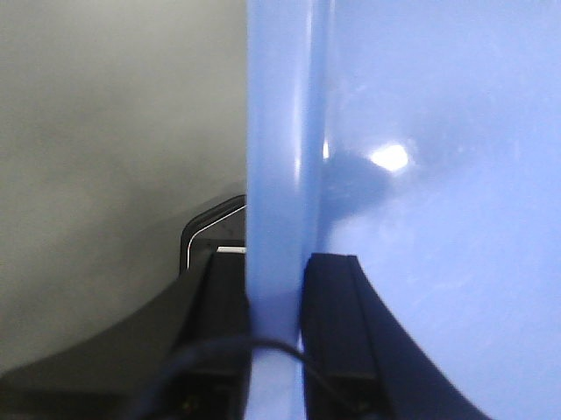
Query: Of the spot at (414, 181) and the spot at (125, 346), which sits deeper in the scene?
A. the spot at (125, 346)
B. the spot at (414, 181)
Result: B
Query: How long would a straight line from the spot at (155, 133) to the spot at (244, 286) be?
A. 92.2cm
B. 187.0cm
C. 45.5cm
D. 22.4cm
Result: A
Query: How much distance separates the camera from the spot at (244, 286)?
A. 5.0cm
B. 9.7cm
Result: B
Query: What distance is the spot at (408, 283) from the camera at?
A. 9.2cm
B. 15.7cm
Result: B
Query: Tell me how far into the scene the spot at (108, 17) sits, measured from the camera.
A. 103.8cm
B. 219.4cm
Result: A
